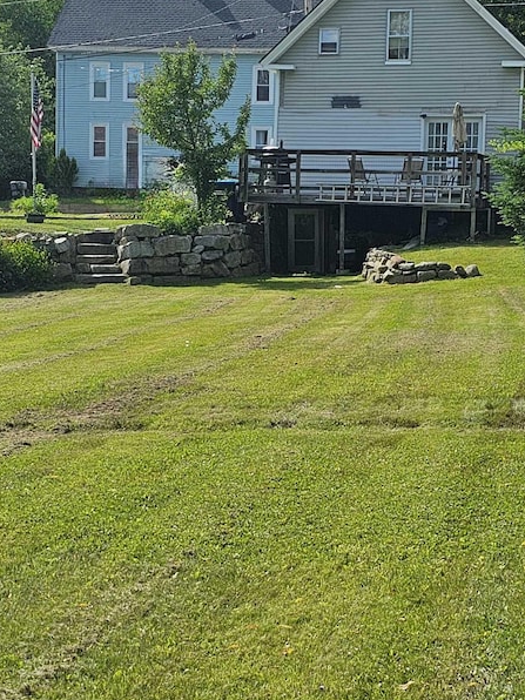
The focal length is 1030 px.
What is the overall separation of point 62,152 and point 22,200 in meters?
11.2

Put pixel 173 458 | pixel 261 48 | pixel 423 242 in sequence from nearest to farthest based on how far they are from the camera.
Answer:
pixel 173 458, pixel 423 242, pixel 261 48

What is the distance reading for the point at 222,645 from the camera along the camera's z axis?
3895 millimetres

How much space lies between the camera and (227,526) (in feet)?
16.7

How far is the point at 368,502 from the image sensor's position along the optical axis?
18.0ft

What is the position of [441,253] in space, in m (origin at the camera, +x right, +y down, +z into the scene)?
(3.33, -1.80, 19.23)

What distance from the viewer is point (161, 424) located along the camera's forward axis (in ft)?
23.3

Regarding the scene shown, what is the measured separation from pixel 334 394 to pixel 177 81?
48.5ft

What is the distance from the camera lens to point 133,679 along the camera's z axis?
365 cm

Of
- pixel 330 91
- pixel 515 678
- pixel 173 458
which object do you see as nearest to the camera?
pixel 515 678

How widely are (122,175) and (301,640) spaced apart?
36.6 m

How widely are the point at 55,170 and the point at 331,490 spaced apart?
33.7 metres

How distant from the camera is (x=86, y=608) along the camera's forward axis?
4194mm

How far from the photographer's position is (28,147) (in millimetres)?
37849

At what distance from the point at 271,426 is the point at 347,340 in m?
3.39

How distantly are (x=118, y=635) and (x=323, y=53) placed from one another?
941 inches

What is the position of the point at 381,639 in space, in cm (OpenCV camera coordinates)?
(46, 112, 392)

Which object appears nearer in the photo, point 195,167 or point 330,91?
point 195,167

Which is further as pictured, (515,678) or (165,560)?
(165,560)

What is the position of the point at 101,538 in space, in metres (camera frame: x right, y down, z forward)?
(-0.78, 0.91, 4.96)

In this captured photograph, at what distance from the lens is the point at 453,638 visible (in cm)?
393

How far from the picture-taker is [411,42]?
25793 mm

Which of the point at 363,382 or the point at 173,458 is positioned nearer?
the point at 173,458
